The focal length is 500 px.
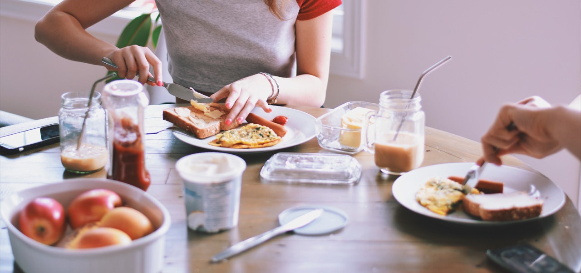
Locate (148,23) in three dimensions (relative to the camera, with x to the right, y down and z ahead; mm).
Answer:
(-800, -633, 2816)

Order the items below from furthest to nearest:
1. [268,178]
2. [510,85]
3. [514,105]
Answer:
[510,85] → [268,178] → [514,105]

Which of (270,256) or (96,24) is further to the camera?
(96,24)

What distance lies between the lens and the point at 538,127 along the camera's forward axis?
91 cm

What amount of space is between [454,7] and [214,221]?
1.71m

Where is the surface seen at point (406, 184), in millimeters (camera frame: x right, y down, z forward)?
(241, 100, 1042)

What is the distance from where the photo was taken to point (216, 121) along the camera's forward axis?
139 centimetres

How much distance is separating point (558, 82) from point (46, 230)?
6.25 ft

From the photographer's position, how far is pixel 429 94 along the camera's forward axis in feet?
7.73

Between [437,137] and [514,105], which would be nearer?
[514,105]

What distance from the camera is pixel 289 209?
3.14 ft

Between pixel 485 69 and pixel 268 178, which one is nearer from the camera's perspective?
pixel 268 178

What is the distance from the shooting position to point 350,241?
0.85 metres

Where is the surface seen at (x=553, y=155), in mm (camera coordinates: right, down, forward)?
(1081, 77, 2049)

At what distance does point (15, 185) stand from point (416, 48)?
1823mm

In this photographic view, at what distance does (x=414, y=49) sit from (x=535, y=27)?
542 millimetres

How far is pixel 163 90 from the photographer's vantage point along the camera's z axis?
2213 mm

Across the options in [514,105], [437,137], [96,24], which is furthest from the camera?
[96,24]

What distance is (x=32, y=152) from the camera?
122 centimetres

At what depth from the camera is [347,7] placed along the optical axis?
2.47 m

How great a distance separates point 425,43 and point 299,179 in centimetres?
145

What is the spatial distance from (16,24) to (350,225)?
336 centimetres

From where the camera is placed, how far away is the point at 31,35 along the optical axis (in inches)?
136
